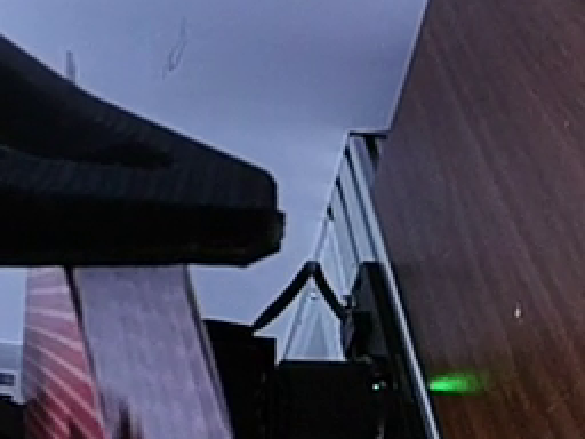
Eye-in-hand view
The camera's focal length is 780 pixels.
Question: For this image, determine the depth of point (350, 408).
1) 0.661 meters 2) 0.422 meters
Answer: 2

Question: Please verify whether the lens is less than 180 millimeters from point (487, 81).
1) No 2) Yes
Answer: 1

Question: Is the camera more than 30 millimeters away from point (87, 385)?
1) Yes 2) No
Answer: 1

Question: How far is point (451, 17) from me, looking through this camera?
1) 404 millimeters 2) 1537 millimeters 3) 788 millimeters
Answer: 1

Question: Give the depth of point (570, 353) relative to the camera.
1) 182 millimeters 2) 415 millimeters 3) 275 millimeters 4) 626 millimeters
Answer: 3

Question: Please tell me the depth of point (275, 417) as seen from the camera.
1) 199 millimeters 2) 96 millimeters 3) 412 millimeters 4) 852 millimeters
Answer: 3

